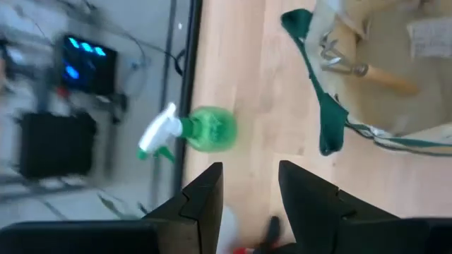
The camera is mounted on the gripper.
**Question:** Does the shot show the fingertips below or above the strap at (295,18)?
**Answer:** below

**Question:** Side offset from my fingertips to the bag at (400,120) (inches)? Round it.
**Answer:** 8 in right

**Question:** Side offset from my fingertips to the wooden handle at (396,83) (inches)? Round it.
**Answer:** 8 in right

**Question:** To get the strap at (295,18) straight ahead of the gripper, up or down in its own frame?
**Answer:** up

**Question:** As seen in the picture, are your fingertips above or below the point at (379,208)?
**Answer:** above

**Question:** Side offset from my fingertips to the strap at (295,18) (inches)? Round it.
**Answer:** 2 in right

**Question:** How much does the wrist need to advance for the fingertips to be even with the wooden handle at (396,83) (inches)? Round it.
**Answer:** 8 in

